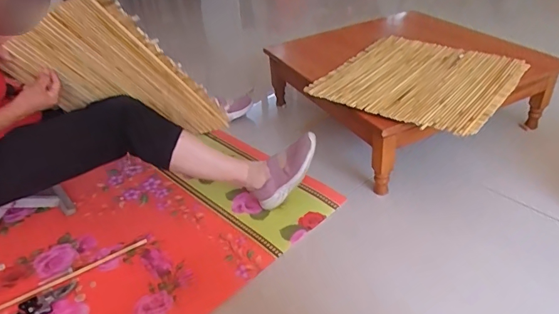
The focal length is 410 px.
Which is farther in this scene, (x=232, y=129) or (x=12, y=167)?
(x=232, y=129)

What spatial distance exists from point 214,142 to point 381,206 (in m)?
0.58

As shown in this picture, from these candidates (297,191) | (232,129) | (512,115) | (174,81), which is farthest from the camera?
(232,129)

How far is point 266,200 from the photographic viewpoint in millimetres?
1108

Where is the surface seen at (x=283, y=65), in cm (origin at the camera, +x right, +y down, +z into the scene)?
(1.5, -33.6, 152.7)

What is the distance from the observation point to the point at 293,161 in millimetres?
1023

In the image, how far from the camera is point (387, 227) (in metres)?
1.06

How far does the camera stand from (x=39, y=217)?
46.73 inches

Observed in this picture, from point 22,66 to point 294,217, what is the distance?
75.9 cm

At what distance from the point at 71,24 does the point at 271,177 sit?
56.4 cm

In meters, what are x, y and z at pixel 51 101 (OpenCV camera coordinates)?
(-0.529, -0.130, 0.960)

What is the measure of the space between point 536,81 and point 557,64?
0.326ft

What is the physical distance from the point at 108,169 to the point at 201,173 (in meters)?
0.46

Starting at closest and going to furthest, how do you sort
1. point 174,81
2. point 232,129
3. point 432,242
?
1. point 174,81
2. point 432,242
3. point 232,129

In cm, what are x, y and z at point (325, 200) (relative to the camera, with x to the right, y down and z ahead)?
(12.4, 11.8, 111.8)

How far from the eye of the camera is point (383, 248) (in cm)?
102.4

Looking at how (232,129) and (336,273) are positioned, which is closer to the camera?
(336,273)

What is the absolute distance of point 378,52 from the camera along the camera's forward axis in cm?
134.5

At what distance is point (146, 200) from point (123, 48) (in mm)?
542

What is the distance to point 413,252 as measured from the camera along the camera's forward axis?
3.304 feet

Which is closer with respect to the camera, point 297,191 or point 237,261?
point 237,261

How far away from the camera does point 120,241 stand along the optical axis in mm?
1093

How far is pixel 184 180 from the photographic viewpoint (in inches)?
49.44
